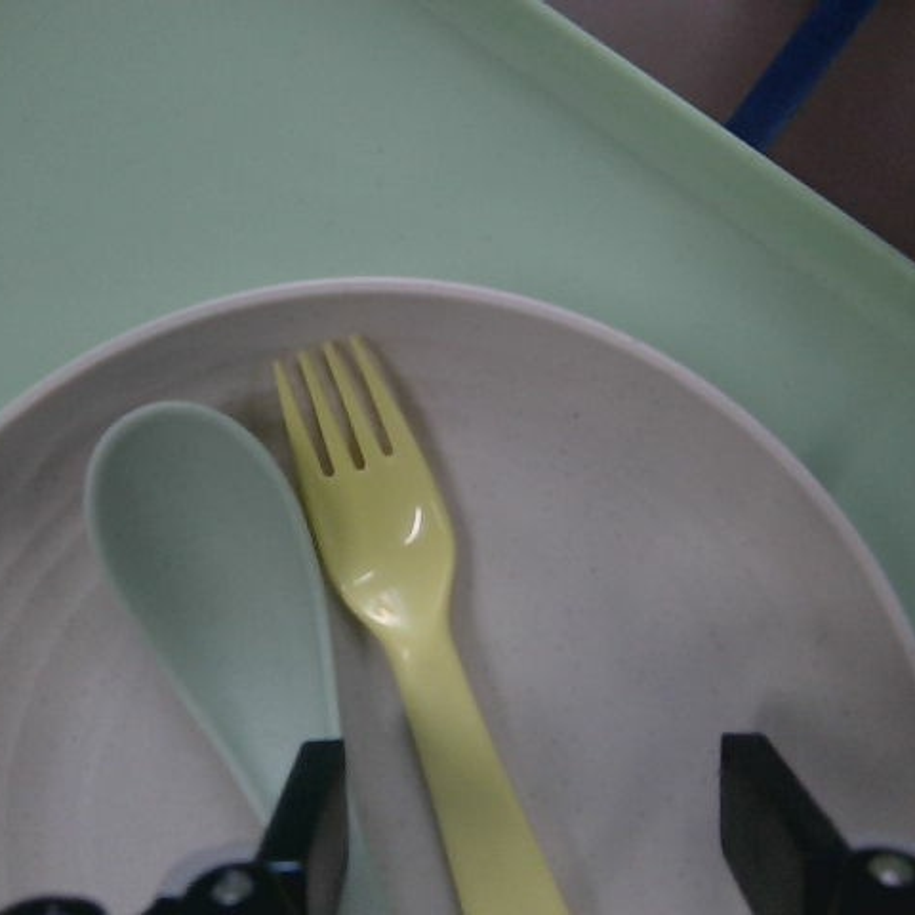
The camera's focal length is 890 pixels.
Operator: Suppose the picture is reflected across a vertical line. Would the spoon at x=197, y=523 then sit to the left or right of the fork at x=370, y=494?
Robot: Right
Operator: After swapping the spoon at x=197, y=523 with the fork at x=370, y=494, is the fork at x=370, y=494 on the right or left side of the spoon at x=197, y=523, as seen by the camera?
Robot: Left
